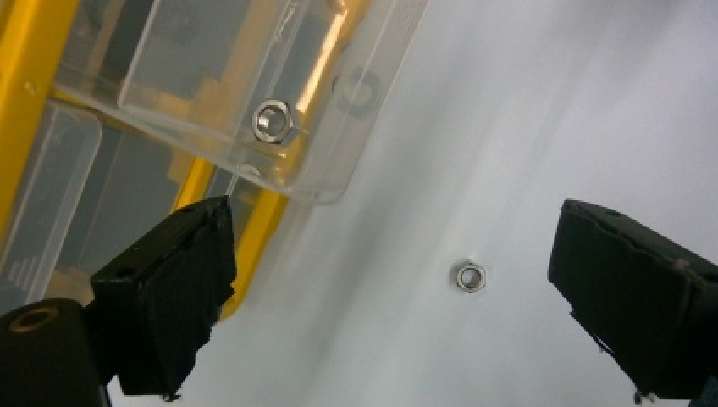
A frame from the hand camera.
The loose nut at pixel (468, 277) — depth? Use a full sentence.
Measured from the camera, the loose nut at pixel (468, 277) is 11.2 inches away.
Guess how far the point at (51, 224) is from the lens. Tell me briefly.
The point at (51, 224) sits 5.0 inches from the camera.
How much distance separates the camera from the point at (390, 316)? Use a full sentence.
The picture puts the point at (390, 316) at a depth of 11.7 inches.
